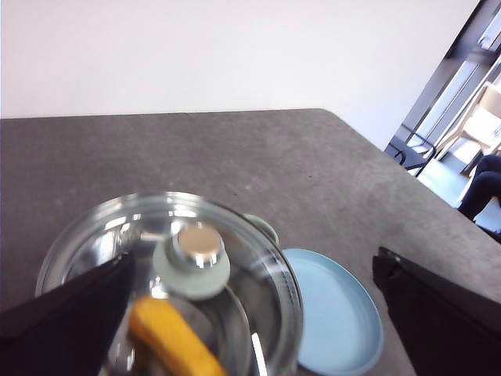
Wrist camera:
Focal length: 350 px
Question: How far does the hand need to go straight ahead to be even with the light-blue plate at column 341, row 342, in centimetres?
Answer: 28.0

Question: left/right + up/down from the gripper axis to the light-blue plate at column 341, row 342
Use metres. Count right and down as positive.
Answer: [+0.120, +0.308]

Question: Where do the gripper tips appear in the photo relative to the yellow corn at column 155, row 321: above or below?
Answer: Above.

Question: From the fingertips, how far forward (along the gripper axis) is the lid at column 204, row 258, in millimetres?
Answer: 149

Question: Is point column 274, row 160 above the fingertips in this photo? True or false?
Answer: True.

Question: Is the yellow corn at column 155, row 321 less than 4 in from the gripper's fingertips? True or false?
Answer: True.

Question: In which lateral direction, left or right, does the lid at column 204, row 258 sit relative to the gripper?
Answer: left

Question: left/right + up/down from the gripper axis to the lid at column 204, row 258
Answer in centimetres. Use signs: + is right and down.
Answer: [-4.4, +9.1]

